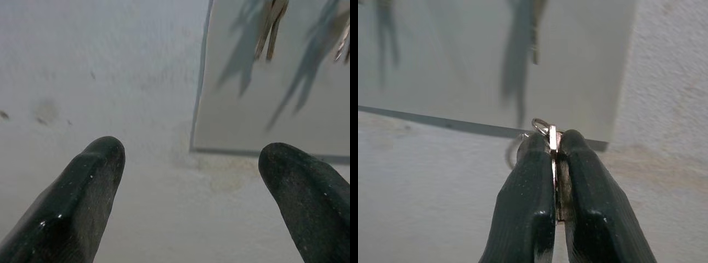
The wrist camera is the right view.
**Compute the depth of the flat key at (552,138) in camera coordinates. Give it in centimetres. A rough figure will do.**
It's roughly 9 centimetres from the lens.

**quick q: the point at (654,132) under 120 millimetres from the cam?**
No

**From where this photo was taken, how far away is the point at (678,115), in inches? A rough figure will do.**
The depth is 6 inches.

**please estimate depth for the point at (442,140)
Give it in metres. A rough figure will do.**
Looks like 0.23 metres.

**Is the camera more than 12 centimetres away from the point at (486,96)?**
Yes

